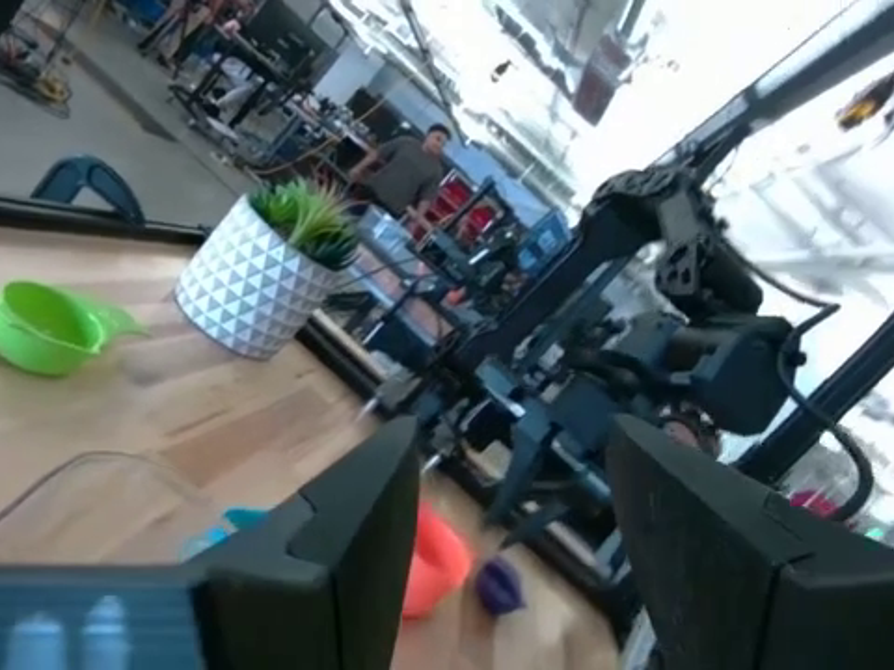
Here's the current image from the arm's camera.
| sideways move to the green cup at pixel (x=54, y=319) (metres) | 0.295 to the left |
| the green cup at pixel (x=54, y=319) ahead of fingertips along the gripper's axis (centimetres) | 29.6 |
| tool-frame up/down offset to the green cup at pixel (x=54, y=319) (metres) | 0.072 down |
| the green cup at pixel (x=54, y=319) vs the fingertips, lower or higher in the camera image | higher |
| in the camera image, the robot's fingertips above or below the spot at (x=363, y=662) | above |
